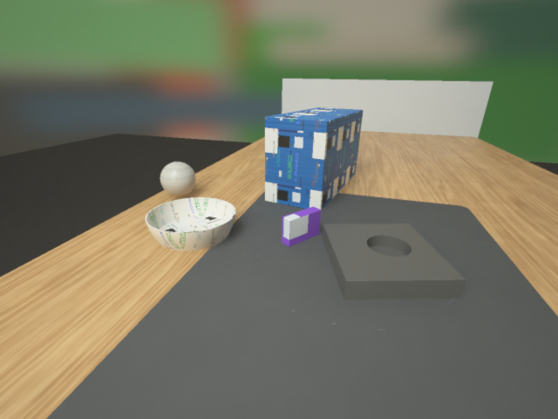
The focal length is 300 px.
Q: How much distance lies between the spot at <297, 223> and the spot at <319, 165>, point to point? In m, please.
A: 0.12 m
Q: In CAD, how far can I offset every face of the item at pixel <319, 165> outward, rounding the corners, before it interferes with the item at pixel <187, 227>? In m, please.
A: 0.10 m
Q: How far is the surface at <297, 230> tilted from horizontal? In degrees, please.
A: 90 deg
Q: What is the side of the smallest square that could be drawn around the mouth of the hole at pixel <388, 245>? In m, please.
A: 0.05 m
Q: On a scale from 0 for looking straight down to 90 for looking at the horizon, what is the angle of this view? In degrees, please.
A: 67 deg
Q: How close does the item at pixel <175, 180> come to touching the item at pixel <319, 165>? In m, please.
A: 0.13 m
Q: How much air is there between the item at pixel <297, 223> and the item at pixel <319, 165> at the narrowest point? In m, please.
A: 0.07 m
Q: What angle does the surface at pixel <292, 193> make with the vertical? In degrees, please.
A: 0 deg
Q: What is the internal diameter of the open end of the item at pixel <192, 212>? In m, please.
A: 0.11 m
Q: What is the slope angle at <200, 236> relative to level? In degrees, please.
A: 75 deg
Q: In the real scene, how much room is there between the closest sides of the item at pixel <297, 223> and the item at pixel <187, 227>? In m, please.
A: 0.06 m
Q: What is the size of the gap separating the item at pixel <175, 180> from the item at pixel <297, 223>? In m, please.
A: 0.22 m
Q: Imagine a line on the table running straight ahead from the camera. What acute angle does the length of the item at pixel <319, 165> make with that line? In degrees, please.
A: 26 deg
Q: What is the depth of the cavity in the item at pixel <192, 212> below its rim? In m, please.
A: 0.03 m
